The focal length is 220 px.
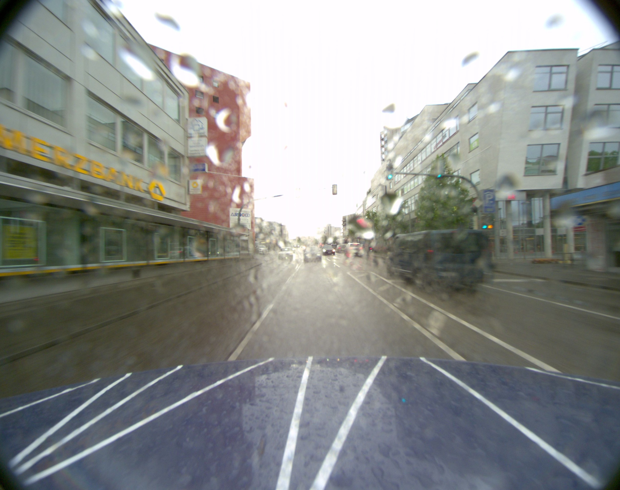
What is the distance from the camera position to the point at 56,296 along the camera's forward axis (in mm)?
6526

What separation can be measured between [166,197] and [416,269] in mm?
11740

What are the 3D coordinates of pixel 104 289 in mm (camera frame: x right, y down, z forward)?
(-7430, 1516, 7813)

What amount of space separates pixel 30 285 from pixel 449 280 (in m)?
10.8

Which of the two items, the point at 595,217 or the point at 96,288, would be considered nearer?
the point at 96,288

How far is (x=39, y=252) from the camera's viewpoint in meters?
6.07

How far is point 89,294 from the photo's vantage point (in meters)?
7.10

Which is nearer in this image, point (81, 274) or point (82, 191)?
point (81, 274)

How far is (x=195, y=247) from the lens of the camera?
13.5 m

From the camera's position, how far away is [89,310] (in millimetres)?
5796

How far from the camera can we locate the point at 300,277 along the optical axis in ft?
36.4

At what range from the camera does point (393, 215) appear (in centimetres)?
4322

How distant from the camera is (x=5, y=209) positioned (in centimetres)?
572

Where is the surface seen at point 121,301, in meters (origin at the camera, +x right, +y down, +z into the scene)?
(-5.93, 1.67, 6.79)

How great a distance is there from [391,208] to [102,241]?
43.8 m

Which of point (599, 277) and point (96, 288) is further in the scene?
point (599, 277)

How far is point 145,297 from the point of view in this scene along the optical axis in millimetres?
7317

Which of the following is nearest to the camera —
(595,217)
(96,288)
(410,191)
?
(96,288)

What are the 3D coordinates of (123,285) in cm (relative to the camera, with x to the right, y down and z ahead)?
(-751, 150, 871)

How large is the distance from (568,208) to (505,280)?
7.20 m

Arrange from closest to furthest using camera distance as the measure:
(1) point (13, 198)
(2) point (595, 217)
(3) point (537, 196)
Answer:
(1) point (13, 198) → (2) point (595, 217) → (3) point (537, 196)

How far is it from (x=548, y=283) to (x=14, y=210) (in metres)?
17.0

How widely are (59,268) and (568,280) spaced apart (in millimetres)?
17527
